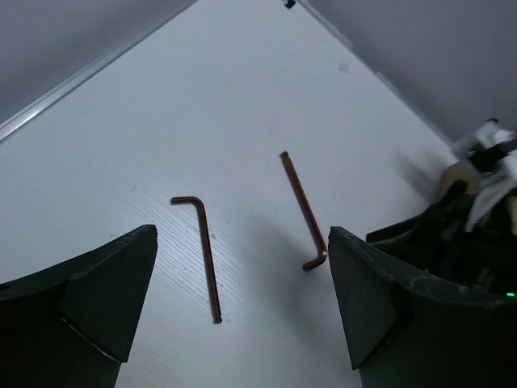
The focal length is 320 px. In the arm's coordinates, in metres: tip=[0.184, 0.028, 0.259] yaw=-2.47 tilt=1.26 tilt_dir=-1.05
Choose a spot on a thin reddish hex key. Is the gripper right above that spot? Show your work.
Thin reddish hex key: pixel (195, 201)
Going straight down, the gripper lands at: (157, 278)
Error right in the image ≈ 0.037 m
Error up in the image ≈ 0.097 m
Image right, in the arm's axes = (cos(yaw), sin(yaw)) = (cos(-2.47), sin(-2.47)) = (-0.783, -0.622)
Image up, in the arm's axes = (-sin(yaw), cos(yaw)) = (0.622, -0.783)
Move = error right × image right + error up × image up = 0.037 × (-0.783, -0.622) + 0.097 × (0.622, -0.783) = (0.031, -0.099) m
New position = tip + move = (0.184, 0.028) + (0.031, -0.099) = (0.215, -0.071) m
Length of the move = √(0.031² + (-0.099)²) = 0.104 m
Lined up (within 0.02 m)? 0.104 ≥ 0.02, so no
